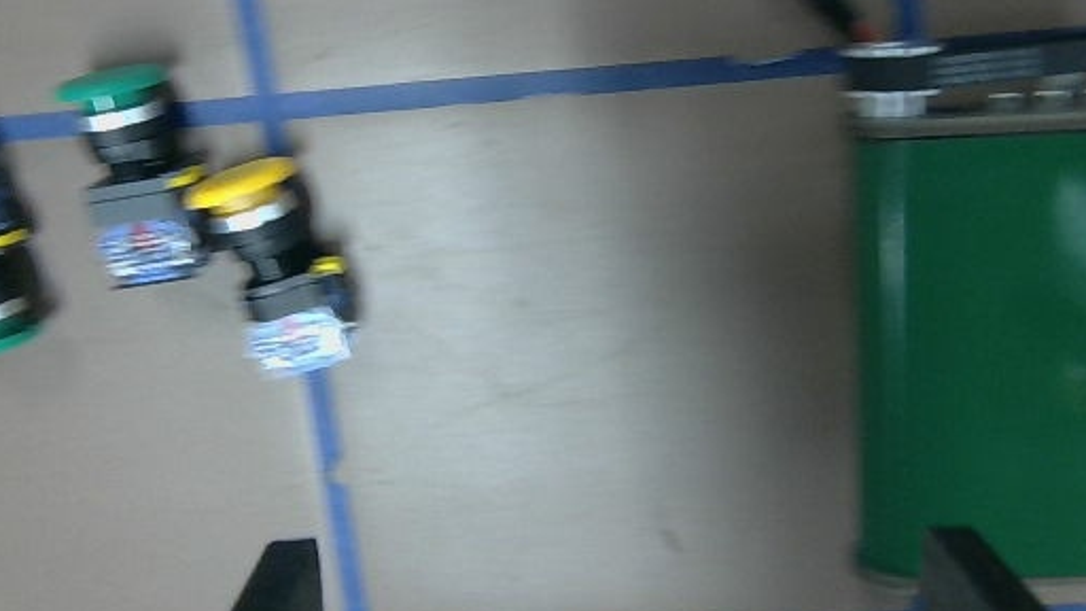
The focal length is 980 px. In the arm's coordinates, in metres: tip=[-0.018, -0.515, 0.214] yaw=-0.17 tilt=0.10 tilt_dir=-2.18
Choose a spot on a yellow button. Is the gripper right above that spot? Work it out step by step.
Yellow button: at (244, 187)
Spot straight below the gripper: (597, 232)
Gap right in the image ≈ -0.125 m
Gap up in the image ≈ 0.025 m
Image right, in the arm's axes = (cos(yaw), sin(yaw)) = (cos(-0.17), sin(-0.17)) = (0.986, -0.169)
Image up, in the arm's axes = (-sin(yaw), cos(yaw)) = (0.169, 0.986)
Move = gap right * image right + gap up * image up = -0.125 * (0.986, -0.169) + 0.025 * (0.169, 0.986) = (-0.119, 0.046) m
Target = tip + move = (-0.018, -0.515) + (-0.119, 0.046) = (-0.137, -0.469) m
Length of the move = sqrt((-0.119)^2 + 0.046^2) = 0.128 m
Lined up (within 0.02 m)? 0.128 >= 0.02, so no
